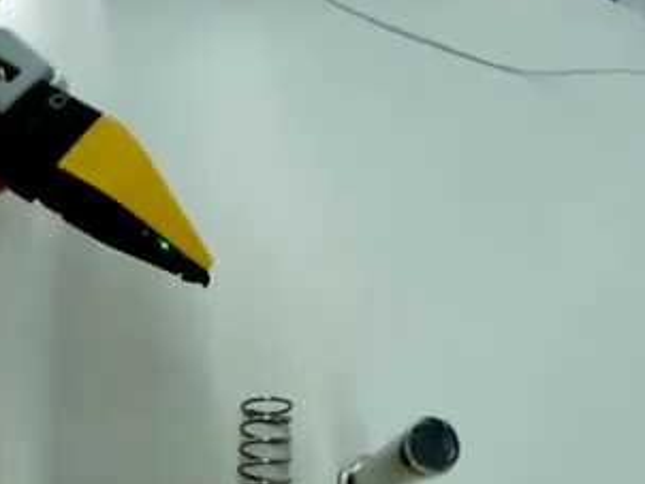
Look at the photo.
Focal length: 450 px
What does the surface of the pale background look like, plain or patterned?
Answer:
It looks plain and smooth, with only soft shading.
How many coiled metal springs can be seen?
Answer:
Just one.
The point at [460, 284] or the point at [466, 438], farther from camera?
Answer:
The point at [460, 284]
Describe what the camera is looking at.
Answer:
A yellow and black pointed gripper finger comes in from the left over a plain, pale surface. Near the bottom edge are a metal coil and a pale cylinder with a dark, round end. A thin grey wire curves across the top right.
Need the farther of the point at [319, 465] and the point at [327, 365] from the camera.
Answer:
The point at [327, 365]
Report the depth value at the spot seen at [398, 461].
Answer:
7.9 cm
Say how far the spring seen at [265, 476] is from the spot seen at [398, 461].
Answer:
5.5 cm
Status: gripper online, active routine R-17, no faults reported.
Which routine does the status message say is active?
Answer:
R-17
